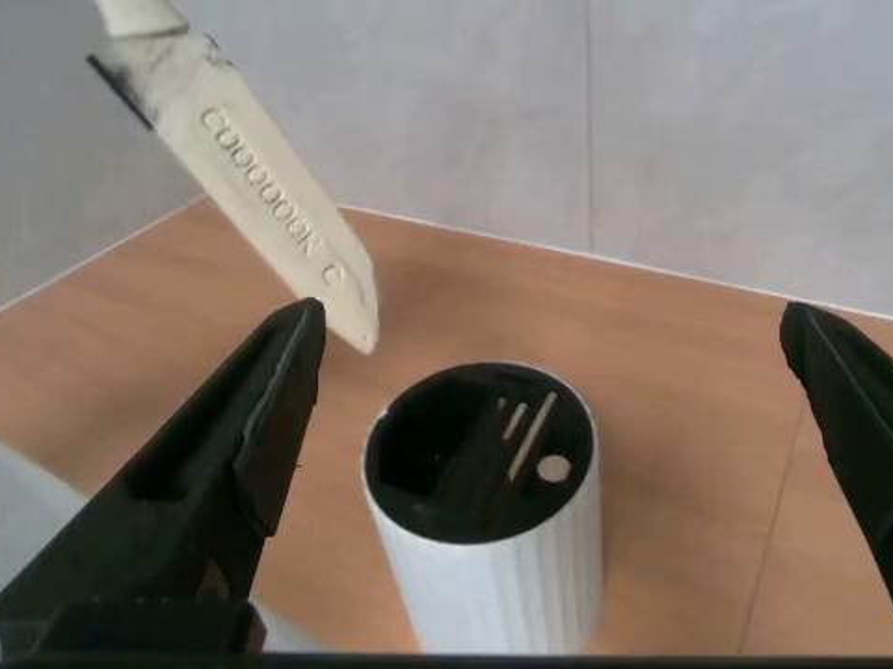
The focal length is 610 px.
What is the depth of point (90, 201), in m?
0.955
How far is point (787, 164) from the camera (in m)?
0.652
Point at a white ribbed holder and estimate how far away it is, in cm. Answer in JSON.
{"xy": [501, 595], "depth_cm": 35.5}
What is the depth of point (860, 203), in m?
0.642
